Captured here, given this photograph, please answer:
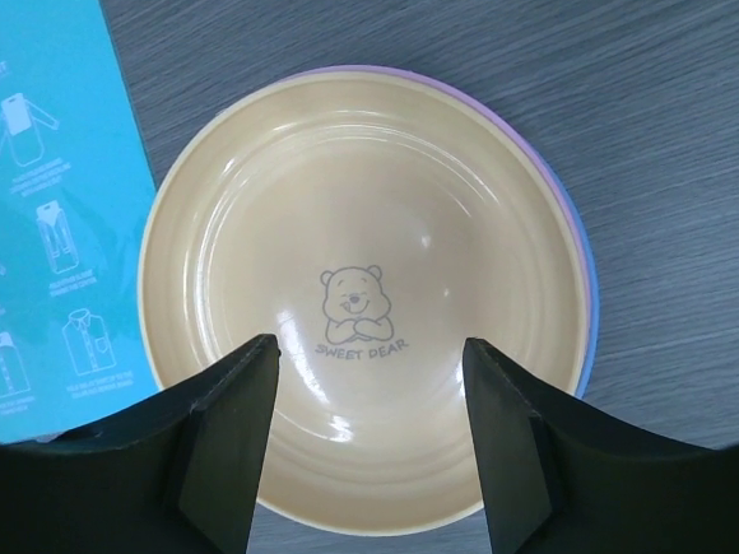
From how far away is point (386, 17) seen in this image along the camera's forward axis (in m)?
0.242

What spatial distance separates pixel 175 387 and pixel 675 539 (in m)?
0.086

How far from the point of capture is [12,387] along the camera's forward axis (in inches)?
13.84

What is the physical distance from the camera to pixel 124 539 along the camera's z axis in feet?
0.208

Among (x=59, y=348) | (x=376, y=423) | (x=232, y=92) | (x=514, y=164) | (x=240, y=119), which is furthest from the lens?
(x=59, y=348)

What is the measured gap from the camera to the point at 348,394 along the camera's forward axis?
0.242m

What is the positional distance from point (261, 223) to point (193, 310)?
0.056m

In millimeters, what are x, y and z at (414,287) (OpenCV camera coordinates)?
(20, 5, 225)

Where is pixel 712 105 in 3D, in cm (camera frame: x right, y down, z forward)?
(14.4, -7.2, 20.5)

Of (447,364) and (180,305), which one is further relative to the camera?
(180,305)

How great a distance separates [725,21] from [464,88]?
0.107m

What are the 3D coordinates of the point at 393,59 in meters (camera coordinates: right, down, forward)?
(0.012, -0.106, 0.244)

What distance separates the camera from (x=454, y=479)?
0.719 ft

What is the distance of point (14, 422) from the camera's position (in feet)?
1.165

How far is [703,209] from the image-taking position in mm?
211

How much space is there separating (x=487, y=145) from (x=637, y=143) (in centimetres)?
7.5

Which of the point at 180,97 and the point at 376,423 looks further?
the point at 180,97

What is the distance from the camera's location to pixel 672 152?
0.212m

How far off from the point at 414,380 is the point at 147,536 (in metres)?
0.172

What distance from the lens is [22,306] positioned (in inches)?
13.34

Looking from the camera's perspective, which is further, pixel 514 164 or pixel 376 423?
pixel 376 423

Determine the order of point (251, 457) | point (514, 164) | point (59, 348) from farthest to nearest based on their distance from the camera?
point (59, 348) → point (514, 164) → point (251, 457)

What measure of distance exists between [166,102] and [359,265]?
0.155 metres
